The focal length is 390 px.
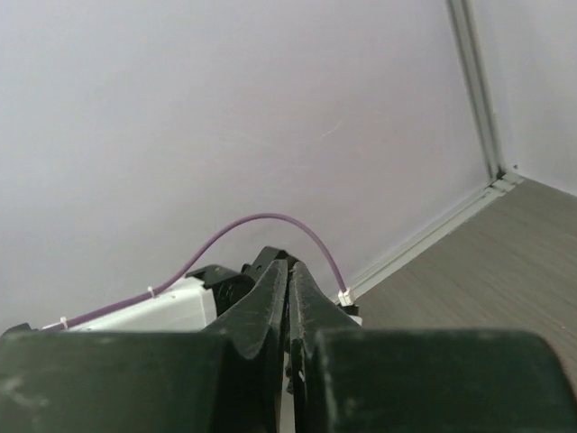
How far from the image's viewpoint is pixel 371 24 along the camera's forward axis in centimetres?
67.1

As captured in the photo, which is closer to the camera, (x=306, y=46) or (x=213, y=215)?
(x=306, y=46)

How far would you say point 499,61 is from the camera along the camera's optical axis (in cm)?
71.3

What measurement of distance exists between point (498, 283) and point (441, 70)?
41.4 cm

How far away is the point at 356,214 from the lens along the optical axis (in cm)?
82.3

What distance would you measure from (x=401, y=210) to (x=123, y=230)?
56.9 centimetres

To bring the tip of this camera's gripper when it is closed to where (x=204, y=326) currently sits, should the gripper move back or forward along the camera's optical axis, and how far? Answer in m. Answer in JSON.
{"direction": "forward", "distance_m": 0.303}

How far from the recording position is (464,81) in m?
0.782

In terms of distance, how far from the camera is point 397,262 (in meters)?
0.819

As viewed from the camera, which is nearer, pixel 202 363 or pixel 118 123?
pixel 202 363

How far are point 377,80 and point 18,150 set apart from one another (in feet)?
1.954

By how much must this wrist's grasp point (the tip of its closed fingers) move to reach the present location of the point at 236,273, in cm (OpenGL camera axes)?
(-6.5, -5.3, -35.1)

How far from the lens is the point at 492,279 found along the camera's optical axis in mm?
676

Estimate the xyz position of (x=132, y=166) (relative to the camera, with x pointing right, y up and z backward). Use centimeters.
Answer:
(-25.2, 8.1, -63.1)

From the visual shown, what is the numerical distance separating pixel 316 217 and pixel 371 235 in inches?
5.92

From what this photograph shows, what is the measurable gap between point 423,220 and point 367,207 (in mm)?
164

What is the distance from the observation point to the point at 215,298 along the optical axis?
46.4 cm

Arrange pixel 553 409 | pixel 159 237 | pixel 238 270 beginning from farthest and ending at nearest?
pixel 238 270
pixel 159 237
pixel 553 409

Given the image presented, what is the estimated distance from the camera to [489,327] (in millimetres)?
641

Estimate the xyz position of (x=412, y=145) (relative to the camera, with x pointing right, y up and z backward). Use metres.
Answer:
(0.256, 0.146, -0.801)

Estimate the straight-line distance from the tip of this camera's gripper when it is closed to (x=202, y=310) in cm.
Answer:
33.0

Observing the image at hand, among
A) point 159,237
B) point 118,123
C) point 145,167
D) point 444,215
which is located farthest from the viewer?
point 444,215

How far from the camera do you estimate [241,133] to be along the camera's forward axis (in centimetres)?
67.1

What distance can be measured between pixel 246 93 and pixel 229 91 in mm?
29

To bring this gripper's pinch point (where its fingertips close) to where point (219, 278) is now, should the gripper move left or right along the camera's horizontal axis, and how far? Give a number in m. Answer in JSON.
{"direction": "left", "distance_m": 0.085}

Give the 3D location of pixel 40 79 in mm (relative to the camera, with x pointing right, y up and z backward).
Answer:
(-345, 190, -543)

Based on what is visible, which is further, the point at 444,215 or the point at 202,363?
the point at 444,215
